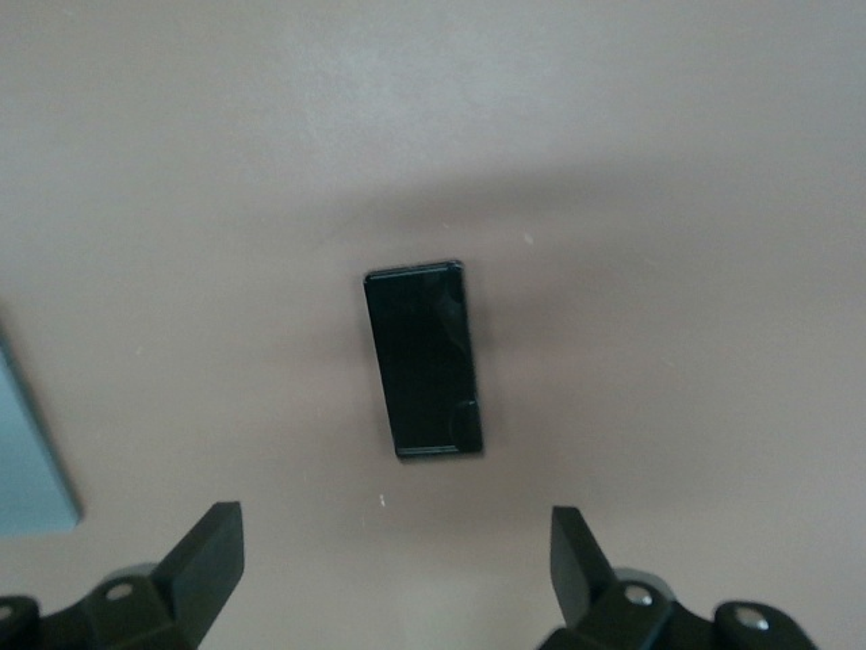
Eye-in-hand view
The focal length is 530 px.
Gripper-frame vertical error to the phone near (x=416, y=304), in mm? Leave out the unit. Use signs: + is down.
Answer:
-51
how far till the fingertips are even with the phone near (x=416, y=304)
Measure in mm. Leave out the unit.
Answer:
224
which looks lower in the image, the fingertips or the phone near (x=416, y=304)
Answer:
the fingertips
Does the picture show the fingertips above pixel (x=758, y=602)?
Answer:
yes
